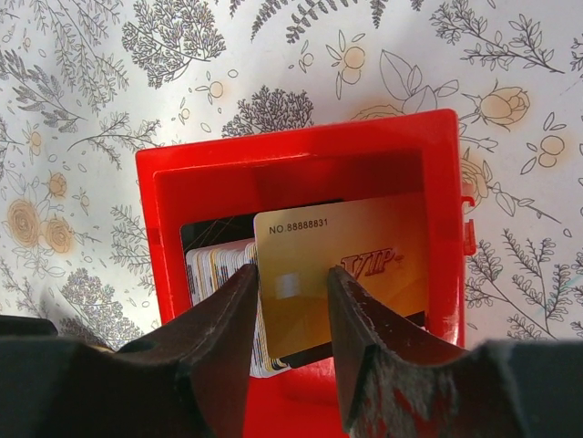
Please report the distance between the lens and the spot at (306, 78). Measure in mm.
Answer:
205 millimetres
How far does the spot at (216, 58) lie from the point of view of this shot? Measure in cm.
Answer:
22.4 centimetres
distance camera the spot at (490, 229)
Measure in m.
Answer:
0.182 metres
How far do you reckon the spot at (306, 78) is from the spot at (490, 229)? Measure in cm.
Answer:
11.7 centimetres
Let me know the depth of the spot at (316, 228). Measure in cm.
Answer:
13.9 centimetres
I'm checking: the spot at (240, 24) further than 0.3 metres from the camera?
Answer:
nope
